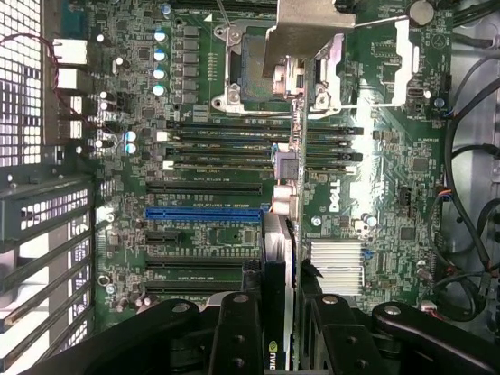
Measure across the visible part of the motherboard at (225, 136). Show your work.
True span: about 27.8 cm
Edge pixels: (98, 136), (442, 136)
Span in the image = 442 - 98 = 344 px
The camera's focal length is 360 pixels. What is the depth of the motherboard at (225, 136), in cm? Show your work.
Depth = focal length * true span / span in the image = 360 * 27.8 / 344 = 29.1 cm
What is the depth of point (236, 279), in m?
0.289
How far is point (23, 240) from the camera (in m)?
0.189
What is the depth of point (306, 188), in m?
0.289
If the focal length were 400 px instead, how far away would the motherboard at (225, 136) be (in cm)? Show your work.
Depth = focal length * true span / span in the image = 400 * 27.8 / 344 = 32.3 cm
